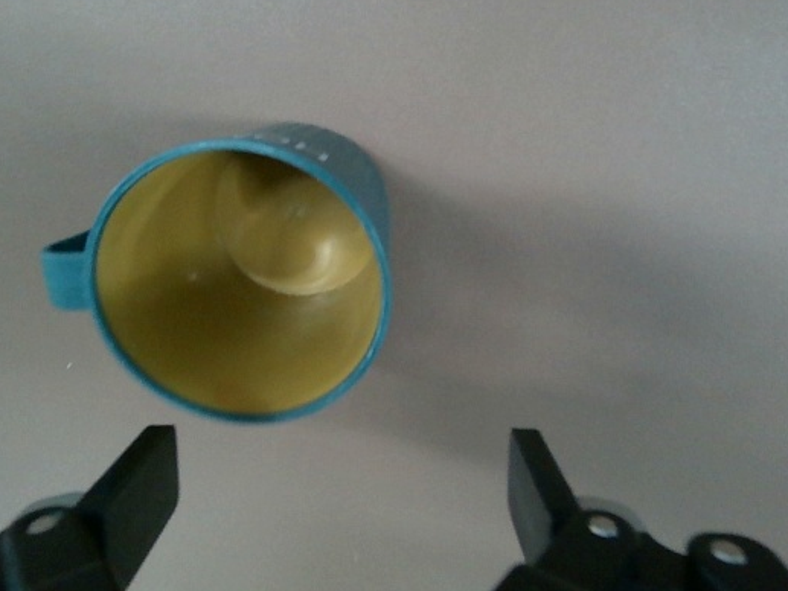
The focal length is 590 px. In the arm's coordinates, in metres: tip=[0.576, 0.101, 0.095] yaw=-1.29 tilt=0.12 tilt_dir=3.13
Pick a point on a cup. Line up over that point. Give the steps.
Cup: at (229, 271)
Going straight down, the gripper lands at: (368, 312)
Gap right in the picture: about -0.058 m
Gap up in the picture: about 0.022 m
Picture right, in the arm's axes = (cos(yaw), sin(yaw)) = (cos(-1.29), sin(-1.29)) = (0.277, -0.961)
Picture up, in the arm's axes = (-sin(yaw), cos(yaw)) = (0.961, 0.277)
Move = gap right * picture right + gap up * picture up = -0.058 * (0.277, -0.961) + 0.022 * (0.961, 0.277) = (0.005, 0.062) m
New position = tip + move = (0.576, 0.101) + (0.005, 0.062) = (0.581, 0.163) m
Length of the move = sqrt(0.005^2 + 0.062^2) = 0.062 m
Lined up before moving (within 0.02 m)? 0.062 >= 0.02, so no
